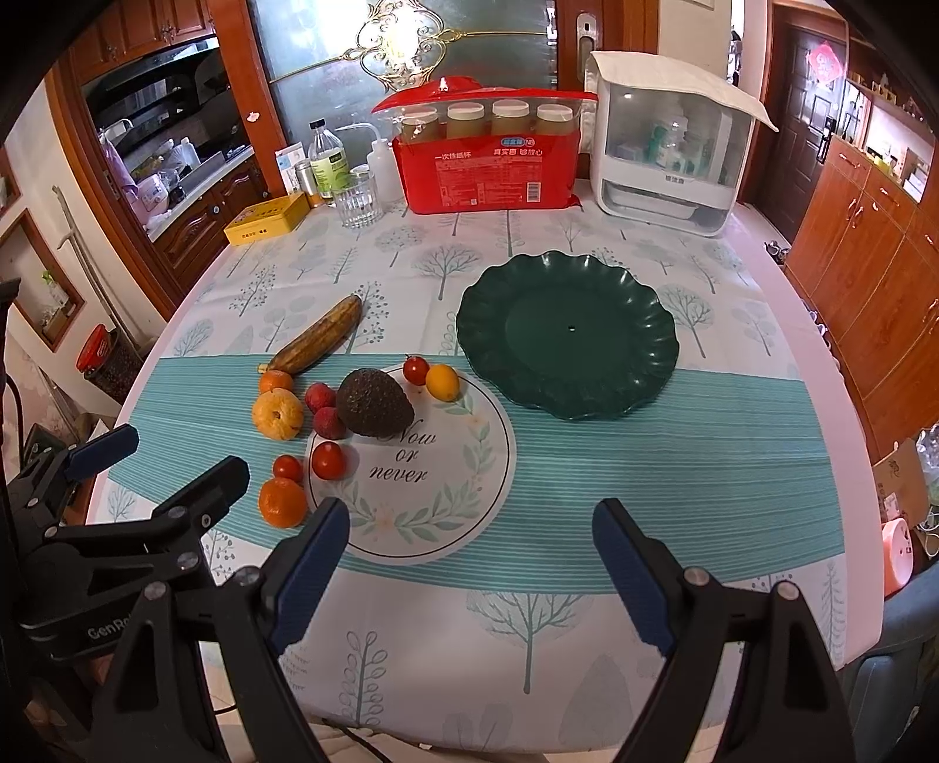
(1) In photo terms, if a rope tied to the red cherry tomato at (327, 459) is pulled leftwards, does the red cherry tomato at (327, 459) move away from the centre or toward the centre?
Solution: away from the centre
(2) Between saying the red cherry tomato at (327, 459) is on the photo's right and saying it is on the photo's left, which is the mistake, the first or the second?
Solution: the first
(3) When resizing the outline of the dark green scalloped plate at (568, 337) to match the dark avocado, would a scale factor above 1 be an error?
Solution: yes
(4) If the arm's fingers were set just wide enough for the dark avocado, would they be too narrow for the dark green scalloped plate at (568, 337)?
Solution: yes
